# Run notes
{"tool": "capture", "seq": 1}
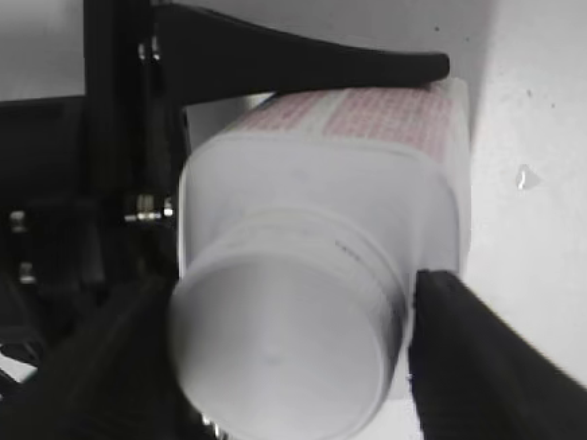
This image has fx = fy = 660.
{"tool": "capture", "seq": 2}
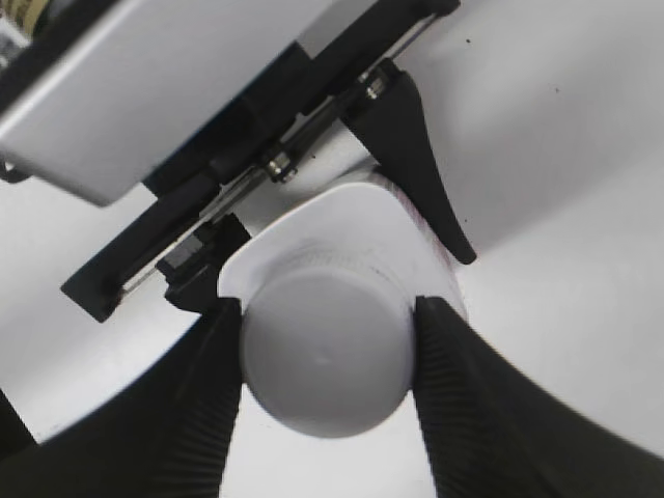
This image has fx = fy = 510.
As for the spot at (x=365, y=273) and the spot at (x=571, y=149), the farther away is the spot at (x=571, y=149).
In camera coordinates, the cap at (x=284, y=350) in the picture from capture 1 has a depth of 10.4 centimeters.
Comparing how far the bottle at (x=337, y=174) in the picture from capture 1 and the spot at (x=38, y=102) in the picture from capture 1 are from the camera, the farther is the spot at (x=38, y=102) in the picture from capture 1.
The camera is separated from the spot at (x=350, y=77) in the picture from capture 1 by 15.9 centimeters.
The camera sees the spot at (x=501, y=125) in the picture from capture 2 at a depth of 20.4 centimeters.
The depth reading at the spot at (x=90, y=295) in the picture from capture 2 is 17.0 centimeters.
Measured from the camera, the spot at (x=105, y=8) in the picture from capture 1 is 15.9 centimeters away.
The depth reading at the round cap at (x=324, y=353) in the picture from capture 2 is 10.3 centimeters.
